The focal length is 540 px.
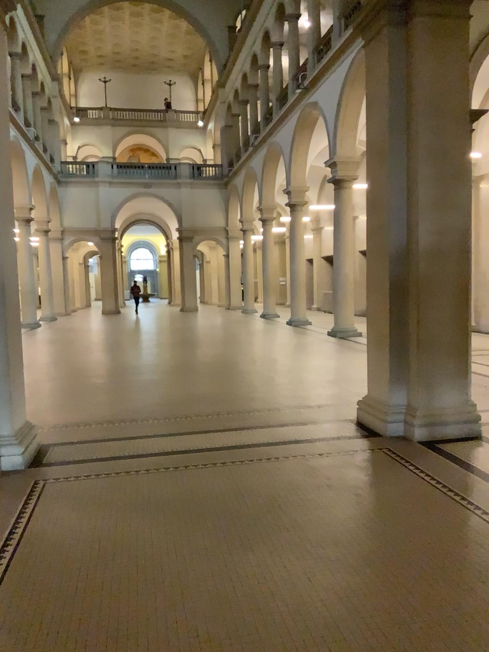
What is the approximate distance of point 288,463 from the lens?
14.9 ft

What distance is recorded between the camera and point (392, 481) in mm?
4082

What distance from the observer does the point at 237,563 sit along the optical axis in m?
2.97

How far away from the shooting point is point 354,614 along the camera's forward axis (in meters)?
2.49

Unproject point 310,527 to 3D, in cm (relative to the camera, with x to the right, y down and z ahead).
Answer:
(42, 130, 337)

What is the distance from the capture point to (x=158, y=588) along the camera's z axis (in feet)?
9.00

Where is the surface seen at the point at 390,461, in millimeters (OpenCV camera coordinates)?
(1220, 1187, 4523)

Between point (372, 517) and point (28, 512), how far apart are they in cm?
229

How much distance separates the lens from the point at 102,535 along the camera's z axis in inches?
131

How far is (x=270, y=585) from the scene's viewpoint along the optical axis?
2.74 m

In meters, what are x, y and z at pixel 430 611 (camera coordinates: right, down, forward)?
(0.86, 1.34, 2.49)

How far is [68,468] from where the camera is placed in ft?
14.6

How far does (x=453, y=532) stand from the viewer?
10.7ft

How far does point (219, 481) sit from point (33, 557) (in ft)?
4.95
